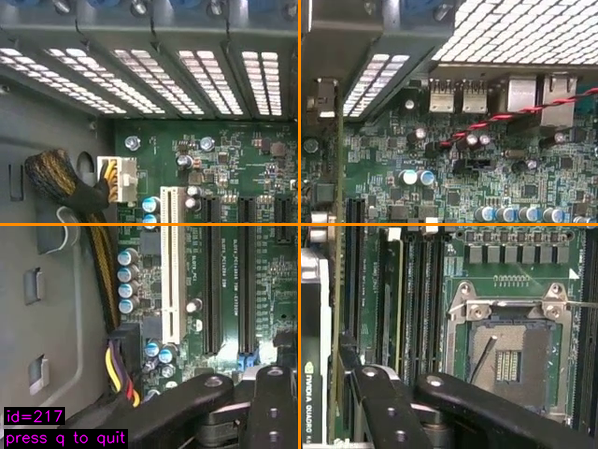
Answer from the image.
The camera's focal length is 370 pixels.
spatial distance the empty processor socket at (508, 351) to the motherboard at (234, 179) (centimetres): 19
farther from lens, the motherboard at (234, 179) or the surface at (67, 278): motherboard at (234, 179)
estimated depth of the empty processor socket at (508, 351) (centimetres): 22
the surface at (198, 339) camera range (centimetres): 21
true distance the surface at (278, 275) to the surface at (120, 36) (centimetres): 14
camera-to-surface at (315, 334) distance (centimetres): 13
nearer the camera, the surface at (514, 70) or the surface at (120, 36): surface at (120, 36)
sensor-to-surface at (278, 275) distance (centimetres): 21
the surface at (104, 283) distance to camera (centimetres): 20
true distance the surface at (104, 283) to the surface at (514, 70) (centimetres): 24
